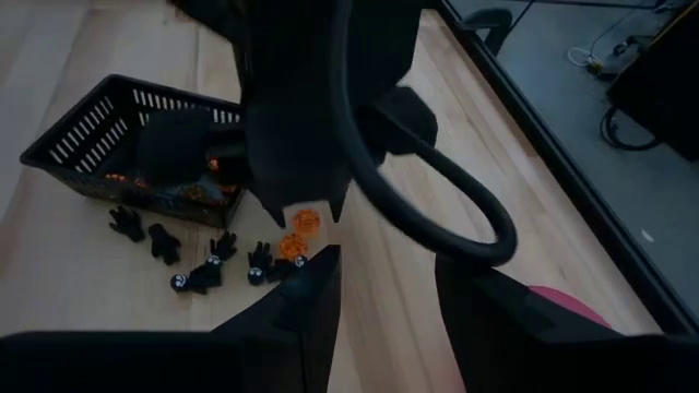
What's the as-the-crow-flies distance from point column 512, row 311 to point column 202, row 228? [cm] Round it. -> 28 cm
When you look at this photo, can you tell me which of the two, point column 9, row 28 or point column 616, row 185, is positioned farther away from the camera that took it? -> point column 616, row 185
Depth estimate for point column 202, row 228, please. [cm] Round it. -> 30 cm
Between point column 662, row 221 and point column 233, row 296, how far is it? [cm] Round it. -> 196 cm
Which is farther out, point column 592, row 23 or point column 662, row 221? -> point column 592, row 23
Q: distance between point column 592, row 23 and point column 9, row 28? [cm] Round it. -> 353 cm
Depth of point column 233, row 296 from the viewer? [cm] Round it. -> 27 cm
